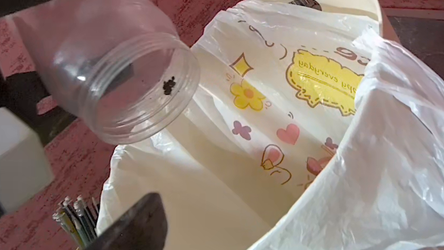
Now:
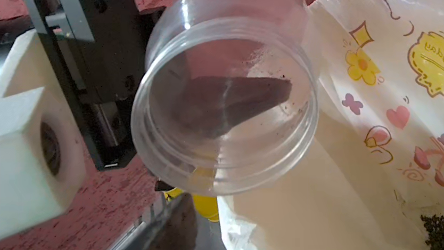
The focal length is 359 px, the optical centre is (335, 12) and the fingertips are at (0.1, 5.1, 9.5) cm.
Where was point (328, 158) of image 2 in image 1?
[230, 192]
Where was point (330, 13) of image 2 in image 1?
[210, 52]
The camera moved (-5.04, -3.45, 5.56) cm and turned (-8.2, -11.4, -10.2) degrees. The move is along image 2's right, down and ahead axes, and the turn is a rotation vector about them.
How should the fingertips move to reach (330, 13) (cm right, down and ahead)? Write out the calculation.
Same point in image 1: (210, 52)
Lens distortion: small
With the camera's turn undone = (210, 52) rotated by (8.2, 11.4, 10.2) degrees = (285, -16)
Disparity in x = 285 − 330 = -45 px
Pixels from centre = 285 − 335 = -50 px
Depth = (focal length × move right − pixels from centre × move ahead) ÷ disparity = (359 × (-5.04) − (-50) × 5.56) ÷ (-45) = (-1809.36 − (-278)) ÷ (-45) = -1531.36 ÷ (-45) = 34.0 cm
Right of the camera = (x − centre x) × depth ÷ focal length = (330 − 335) × 34.0 ÷ 359 = -0.5 cm
Down from the camera = (y − centre y) × depth ÷ focal length = (13 − 12) × 34.0 ÷ 359 = 0.1 cm
From the fingertips = (right, down, depth) − fingertips = (-0.5, 0.1, 34.0) − (0.1, 5.1, 9.5) = (-0.6, -5.0, 24.5) cm
Between the fingers? no
